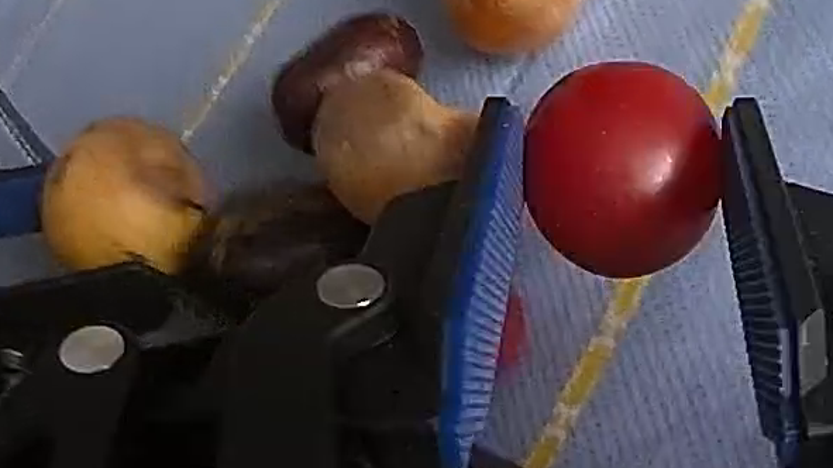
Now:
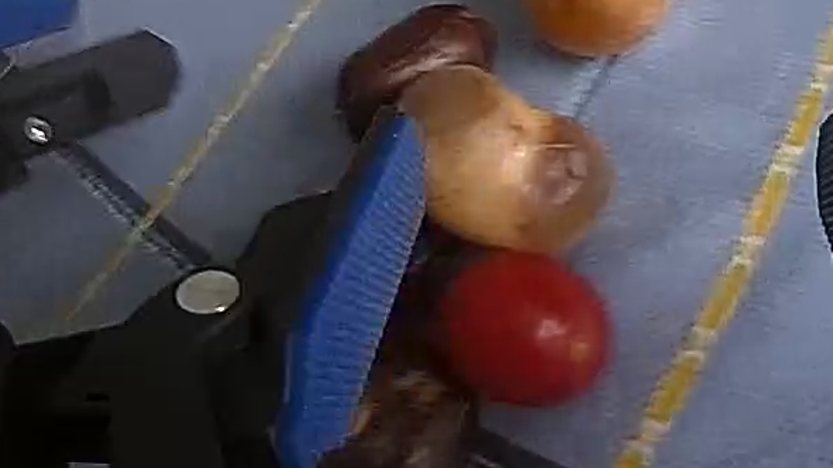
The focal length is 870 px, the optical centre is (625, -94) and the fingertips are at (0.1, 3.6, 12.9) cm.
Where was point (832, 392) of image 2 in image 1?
[734, 378]
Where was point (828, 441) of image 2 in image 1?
[727, 426]
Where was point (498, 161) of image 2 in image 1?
[405, 163]
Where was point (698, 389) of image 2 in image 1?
[608, 375]
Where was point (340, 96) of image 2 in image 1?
[275, 106]
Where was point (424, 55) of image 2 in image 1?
[350, 63]
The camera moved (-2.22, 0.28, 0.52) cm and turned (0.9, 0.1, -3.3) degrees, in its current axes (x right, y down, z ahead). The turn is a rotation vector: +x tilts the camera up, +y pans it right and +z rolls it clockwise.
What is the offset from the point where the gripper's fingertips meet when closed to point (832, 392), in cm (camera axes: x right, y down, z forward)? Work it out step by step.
In image 1: (734, 378)
Lens distortion: too large to triangulate
Depth by eye: about 13.1 cm
Right of the camera: about 3.6 cm
Down from the camera: about 8.4 cm
Offset = (right, down, depth) - fingertips = (3.6, 8.4, 13.1) - (0.1, 3.6, 12.9) = (3.5, 4.8, 0.2) cm
Between the fingers? no
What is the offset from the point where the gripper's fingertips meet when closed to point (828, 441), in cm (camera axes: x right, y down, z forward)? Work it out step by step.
In image 1: (727, 426)
Lens distortion: too large to triangulate
Depth by eye: about 12.4 cm
Right of the camera: about 3.4 cm
Down from the camera: about 9.1 cm
Offset = (right, down, depth) - fingertips = (3.4, 9.1, 12.4) - (0.1, 3.6, 12.9) = (3.3, 5.5, -0.5) cm
Between the fingers? no
